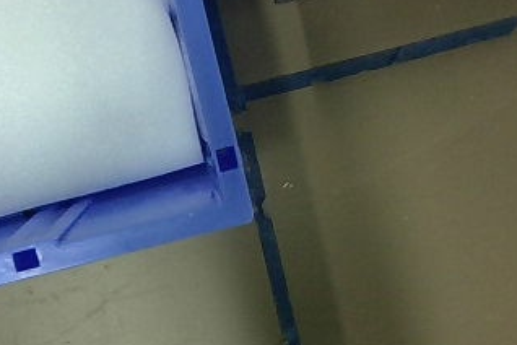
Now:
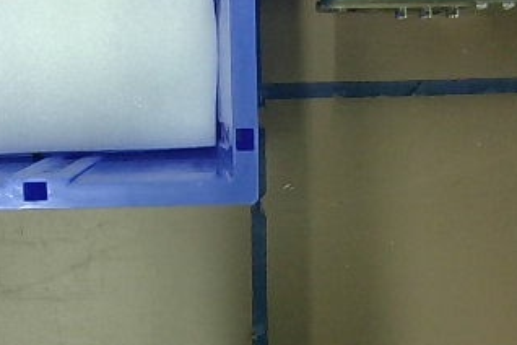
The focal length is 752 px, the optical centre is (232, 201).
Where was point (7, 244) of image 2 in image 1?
[19, 306]
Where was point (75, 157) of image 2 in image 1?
[65, 206]
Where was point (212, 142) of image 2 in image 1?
[200, 159]
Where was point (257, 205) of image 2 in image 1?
[259, 212]
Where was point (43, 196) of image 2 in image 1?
[34, 263]
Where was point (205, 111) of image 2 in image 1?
[186, 130]
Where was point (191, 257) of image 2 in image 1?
[205, 278]
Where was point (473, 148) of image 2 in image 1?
[467, 104]
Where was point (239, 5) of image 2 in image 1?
[191, 23]
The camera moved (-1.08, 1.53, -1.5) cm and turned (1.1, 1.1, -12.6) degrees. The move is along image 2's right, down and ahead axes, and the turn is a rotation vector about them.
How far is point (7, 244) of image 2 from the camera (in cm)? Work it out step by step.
In image 1: (19, 306)
Lens distortion: small
Corrected for the turn = (19, 306) rotated by (-1.1, -1.1, 12.6) degrees = (-17, 270)
Parallax in y = 270 - 244 = 26 px
Pixels from centre = 270 - 201 = 69 px
Depth = (focal length · move down - pixels from centre · move ahead) / parallax = (752 · 1.53 - 69 · (-1.5)) / 26 = (1150.56 - (-103.5)) / 26 = 1254.06 / 26 = 48.2 cm
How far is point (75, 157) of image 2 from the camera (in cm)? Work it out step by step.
In image 1: (65, 206)
Lens distortion: small
Corrected for the turn = (65, 206) rotated by (-1.1, -1.1, 12.6) degrees = (51, 182)
Parallax in y = 182 - 157 = 25 px
Pixels from centre = 182 - 201 = -19 px
Depth = (focal length · move down - pixels from centre · move ahead) / parallax = (752 · 1.53 - (-19) · (-1.5)) / 25 = (1150.56 - 28.5) / 25 = 1122.06 / 25 = 44.9 cm
